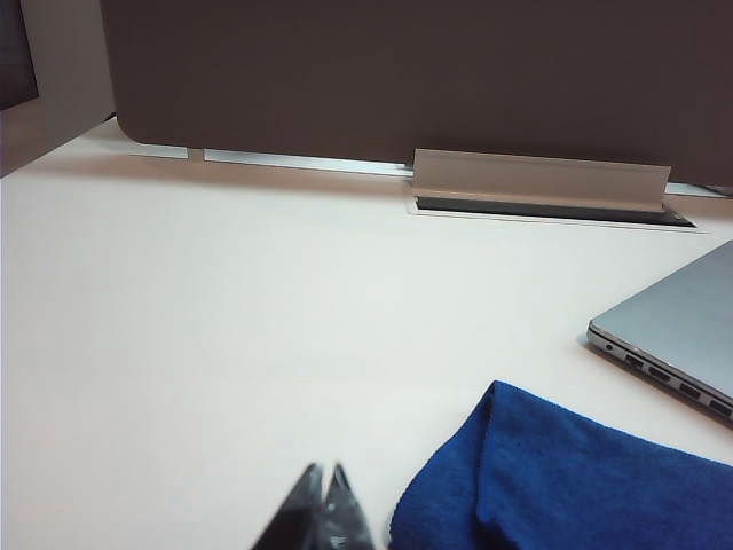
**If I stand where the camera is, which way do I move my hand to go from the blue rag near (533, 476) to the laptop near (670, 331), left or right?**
right

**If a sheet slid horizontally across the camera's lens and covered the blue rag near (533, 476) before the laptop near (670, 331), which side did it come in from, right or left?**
left

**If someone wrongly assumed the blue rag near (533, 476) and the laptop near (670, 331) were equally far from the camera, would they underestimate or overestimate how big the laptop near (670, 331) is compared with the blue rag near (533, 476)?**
underestimate

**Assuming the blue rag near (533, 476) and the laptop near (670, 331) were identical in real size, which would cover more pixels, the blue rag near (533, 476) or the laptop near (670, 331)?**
the blue rag

